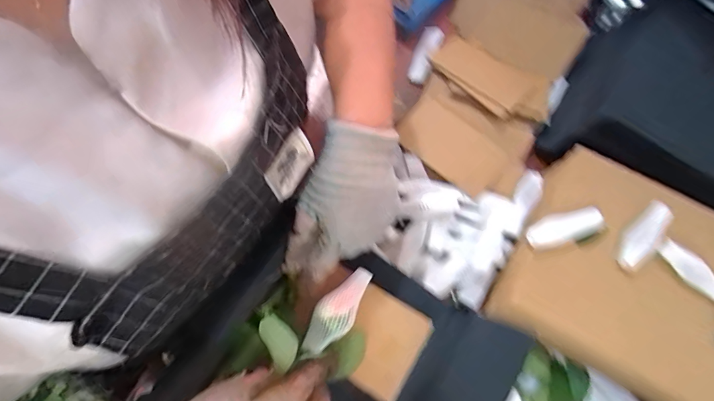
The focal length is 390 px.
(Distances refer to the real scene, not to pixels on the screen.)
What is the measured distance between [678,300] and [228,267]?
0.461 m

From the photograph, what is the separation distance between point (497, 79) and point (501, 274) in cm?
26.7

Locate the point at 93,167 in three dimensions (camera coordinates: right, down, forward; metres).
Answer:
(-0.127, -0.016, 0.188)

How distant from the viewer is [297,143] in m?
0.272

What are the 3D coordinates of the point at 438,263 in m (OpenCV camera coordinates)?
(0.099, 0.076, 0.472)

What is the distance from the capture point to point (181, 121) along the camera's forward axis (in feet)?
0.685

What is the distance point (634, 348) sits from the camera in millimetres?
422

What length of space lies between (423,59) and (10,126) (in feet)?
1.638

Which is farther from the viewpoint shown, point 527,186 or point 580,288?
point 527,186

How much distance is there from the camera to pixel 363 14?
327 mm

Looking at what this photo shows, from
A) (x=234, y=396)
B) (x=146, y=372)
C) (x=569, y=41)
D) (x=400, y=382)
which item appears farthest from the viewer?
(x=569, y=41)

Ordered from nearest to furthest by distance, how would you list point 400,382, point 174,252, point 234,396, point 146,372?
1. point 174,252
2. point 234,396
3. point 400,382
4. point 146,372

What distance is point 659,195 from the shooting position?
0.446 meters

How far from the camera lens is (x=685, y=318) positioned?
0.412 metres

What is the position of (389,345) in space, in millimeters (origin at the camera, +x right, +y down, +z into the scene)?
(29, 130, 348)

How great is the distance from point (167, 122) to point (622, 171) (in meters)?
0.477

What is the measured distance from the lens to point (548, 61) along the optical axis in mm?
551

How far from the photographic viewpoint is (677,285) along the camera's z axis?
1.381 ft

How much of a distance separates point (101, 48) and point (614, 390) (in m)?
0.575

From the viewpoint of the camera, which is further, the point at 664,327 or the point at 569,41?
the point at 569,41

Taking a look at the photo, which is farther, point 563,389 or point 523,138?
point 523,138

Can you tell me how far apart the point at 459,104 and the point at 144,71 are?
421mm

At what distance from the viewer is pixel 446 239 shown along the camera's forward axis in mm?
499
